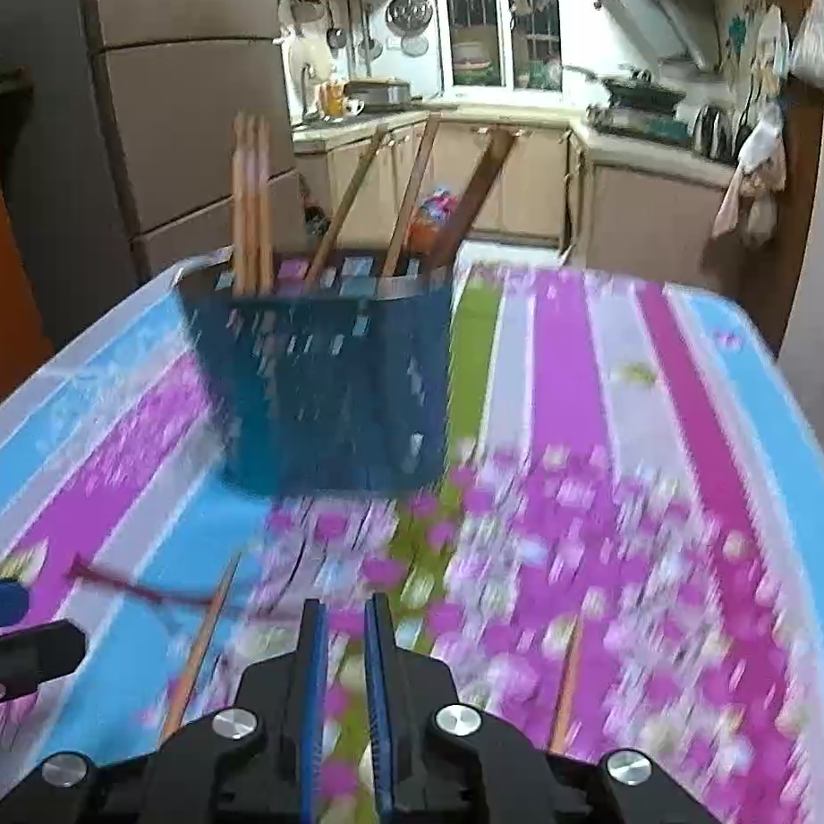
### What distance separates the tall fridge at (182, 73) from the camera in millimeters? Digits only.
769

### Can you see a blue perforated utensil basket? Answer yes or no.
yes

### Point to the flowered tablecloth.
(701, 476)

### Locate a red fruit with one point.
no red fruit in view

